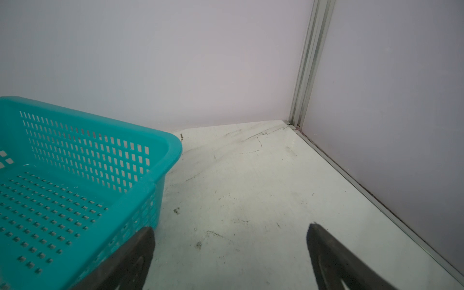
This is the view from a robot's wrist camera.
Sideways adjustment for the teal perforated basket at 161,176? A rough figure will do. Left by 5 centimetres.
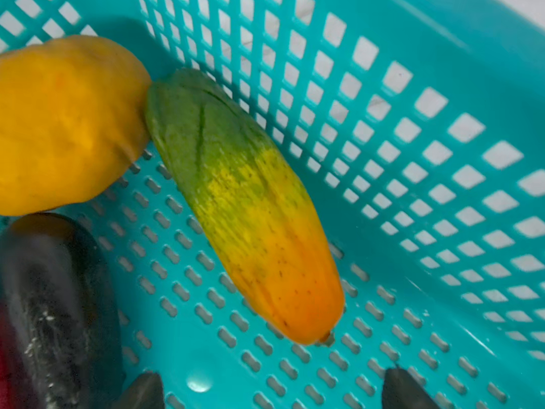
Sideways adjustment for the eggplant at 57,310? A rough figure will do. Left by 8 centimetres.
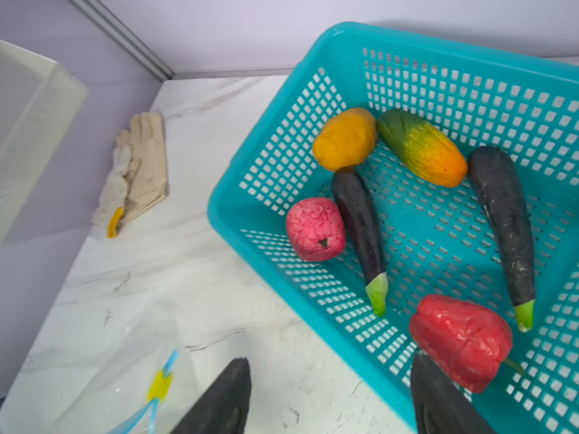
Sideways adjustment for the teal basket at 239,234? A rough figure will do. Left by 9 centimetres.
